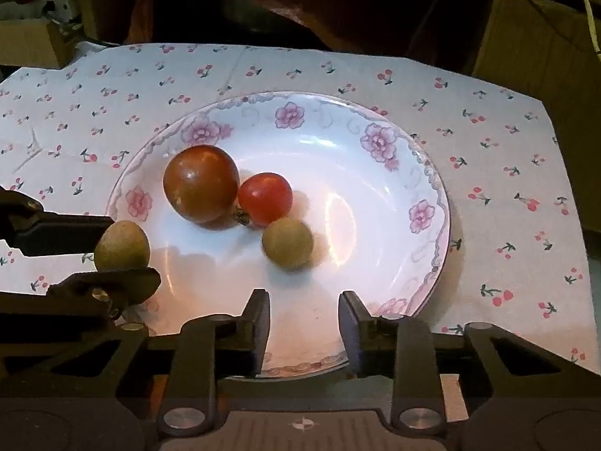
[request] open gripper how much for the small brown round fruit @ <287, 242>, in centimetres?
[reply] 2.5
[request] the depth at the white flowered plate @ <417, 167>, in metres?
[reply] 0.218
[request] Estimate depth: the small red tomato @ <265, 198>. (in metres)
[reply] 0.209
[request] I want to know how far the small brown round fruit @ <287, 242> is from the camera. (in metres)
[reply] 0.195
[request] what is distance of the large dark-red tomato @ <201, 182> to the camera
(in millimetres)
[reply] 205
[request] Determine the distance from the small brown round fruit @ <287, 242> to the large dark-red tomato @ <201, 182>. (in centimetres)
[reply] 5.6
